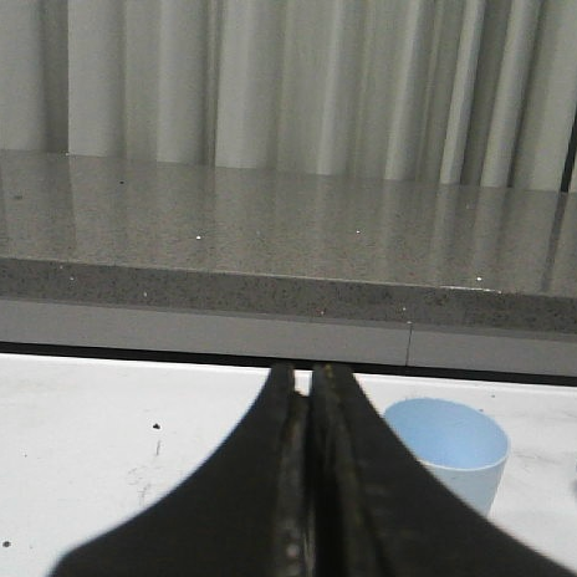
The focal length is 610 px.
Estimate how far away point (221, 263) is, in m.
0.591
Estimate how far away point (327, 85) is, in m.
0.974
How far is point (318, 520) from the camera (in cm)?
9.7
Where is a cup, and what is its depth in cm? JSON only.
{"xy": [455, 440], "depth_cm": 39.4}
